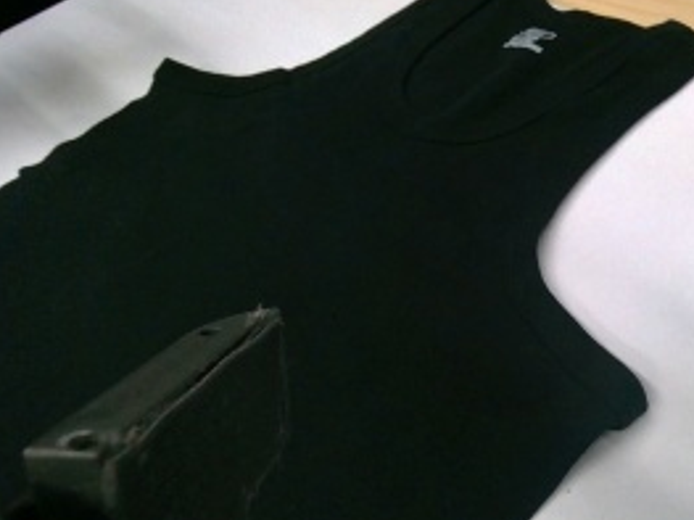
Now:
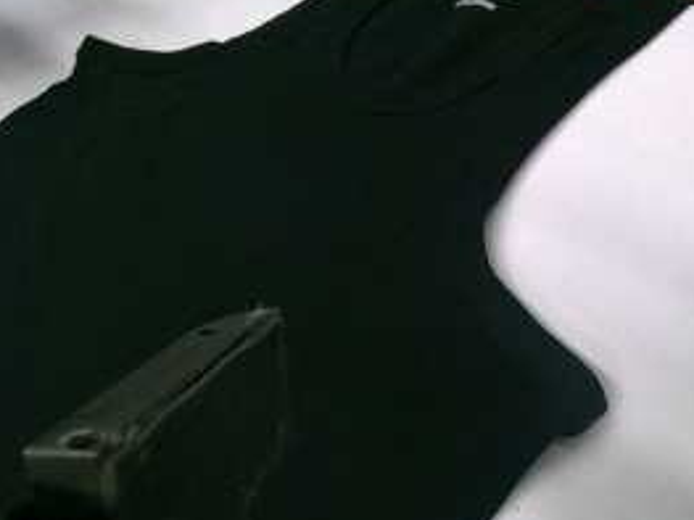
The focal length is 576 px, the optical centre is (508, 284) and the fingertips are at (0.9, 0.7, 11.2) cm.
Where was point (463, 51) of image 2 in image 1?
[513, 88]
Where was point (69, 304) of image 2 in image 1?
[158, 302]
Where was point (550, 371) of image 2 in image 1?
[598, 374]
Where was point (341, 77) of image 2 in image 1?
[401, 107]
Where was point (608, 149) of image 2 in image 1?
[645, 182]
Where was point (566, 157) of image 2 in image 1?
[608, 187]
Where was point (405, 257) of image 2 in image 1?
[466, 271]
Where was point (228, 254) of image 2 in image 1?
[298, 264]
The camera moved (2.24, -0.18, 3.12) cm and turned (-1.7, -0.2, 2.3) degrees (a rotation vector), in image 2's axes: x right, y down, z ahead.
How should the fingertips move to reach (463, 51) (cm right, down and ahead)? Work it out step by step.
In image 1: (513, 88)
Lens distortion: small
Corrected for the turn = (513, 88) rotated by (1.7, 0.2, -2.3) degrees = (507, 69)
Disparity in x = 507 − 463 = 44 px
Pixels from centre = 507 − 508 = -1 px
Depth = (focal length × move right − pixels from centre × move ahead) / disparity = (576 × 2.24 − (-1) × 3.12) / 44 = (1290.24 − (-3.12)) / 44 = 1293.36 / 44 = 29.4 cm
Right of the camera = (x − centre x) × depth / focal length = (463 − 508) × 29.4 / 576 = -2.3 cm
Down from the camera = (y − centre y) × depth / focal length = (51 − 284) × 29.4 / 576 = -11.9 cm
Offset = (right, down, depth) − fingertips = (-2.3, -11.9, 29.4) − (0.9, 0.7, 11.2) = (-3.2, -12.6, 18.2) cm
Between the fingers? no
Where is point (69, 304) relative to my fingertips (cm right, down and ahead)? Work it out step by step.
In image 1: (158, 302)
Lens distortion: small
Corrected for the turn = (158, 302) rotated by (1.7, 0.2, -2.3) degrees = (162, 299)
Disparity in x = 162 − 69 = 93 px
Pixels from centre = 162 − 508 = -346 px
Depth = (focal length × move right − pixels from centre × move ahead) / disparity = (576 × 2.24 − (-346) × 3.12) / 93 = (1290.24 − (-1079.52)) / 93 = 2369.76 / 93 = 25.5 cm
Right of the camera ≈ -19.7 cm
Down from the camera ≈ 0.9 cm
Offset = (right, down, depth) − fingertips = (-19.7, 0.9, 25.5) − (0.9, 0.7, 11.2) = (-20.6, 0.2, 14.3) cm
Between the fingers? no
